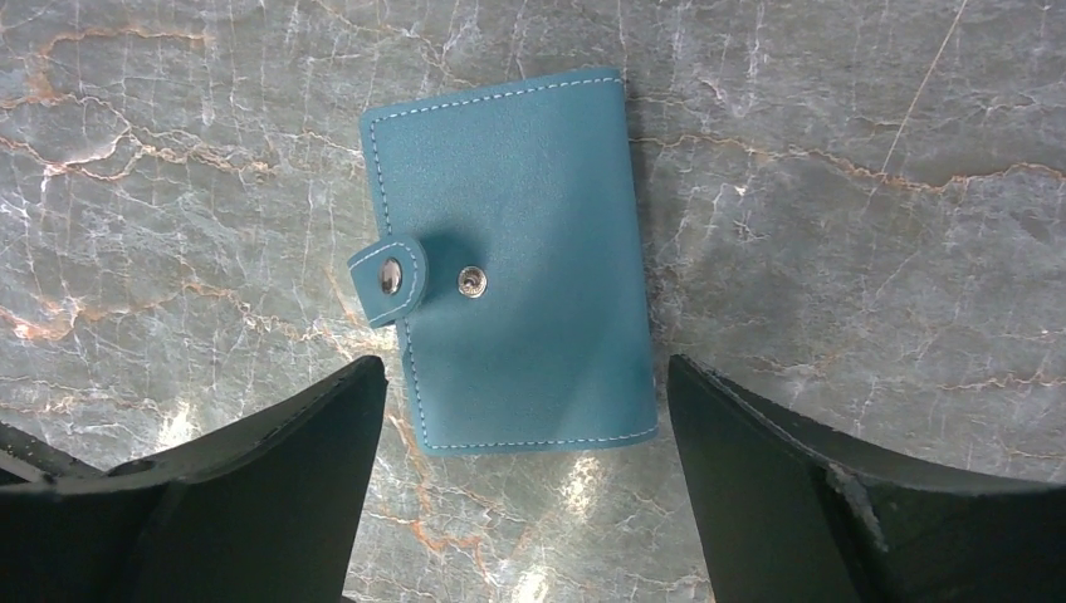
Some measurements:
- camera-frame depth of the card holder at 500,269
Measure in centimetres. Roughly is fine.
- Looks like 15 cm.
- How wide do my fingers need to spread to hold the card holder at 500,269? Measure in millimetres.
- Something like 82 mm.
